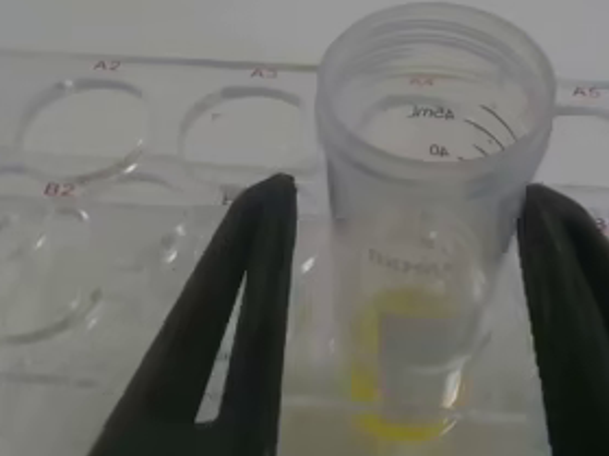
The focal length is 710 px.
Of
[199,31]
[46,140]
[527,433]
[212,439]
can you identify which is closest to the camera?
[212,439]

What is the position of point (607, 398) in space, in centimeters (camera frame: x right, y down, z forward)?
(3.5, 1.9, 7.9)

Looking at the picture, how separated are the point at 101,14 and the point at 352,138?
0.740ft

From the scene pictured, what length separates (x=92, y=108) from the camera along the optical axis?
10.30 inches

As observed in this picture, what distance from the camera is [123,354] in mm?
198

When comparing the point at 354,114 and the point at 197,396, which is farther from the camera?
the point at 354,114

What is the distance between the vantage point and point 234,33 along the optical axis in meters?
0.284

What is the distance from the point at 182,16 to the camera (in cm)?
29.3

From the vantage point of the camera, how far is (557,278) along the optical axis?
97 mm

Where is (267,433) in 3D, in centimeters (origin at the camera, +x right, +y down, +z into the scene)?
(-0.4, 2.3, 8.1)

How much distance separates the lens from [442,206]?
104mm

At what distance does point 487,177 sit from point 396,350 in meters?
0.045

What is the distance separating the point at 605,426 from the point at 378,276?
4.9 cm

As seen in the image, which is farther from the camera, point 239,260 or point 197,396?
point 239,260

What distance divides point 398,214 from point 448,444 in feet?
0.325

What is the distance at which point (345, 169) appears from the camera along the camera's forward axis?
0.105 metres

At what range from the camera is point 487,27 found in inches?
4.21

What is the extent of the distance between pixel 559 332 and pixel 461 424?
9.9 cm

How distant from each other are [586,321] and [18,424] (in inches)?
6.23

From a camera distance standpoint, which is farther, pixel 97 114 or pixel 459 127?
pixel 97 114

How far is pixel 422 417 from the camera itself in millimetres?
160

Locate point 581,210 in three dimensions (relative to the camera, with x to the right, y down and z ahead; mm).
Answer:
(42, -3, 105)

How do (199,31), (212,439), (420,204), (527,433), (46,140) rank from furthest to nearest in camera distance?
(199,31), (46,140), (527,433), (420,204), (212,439)
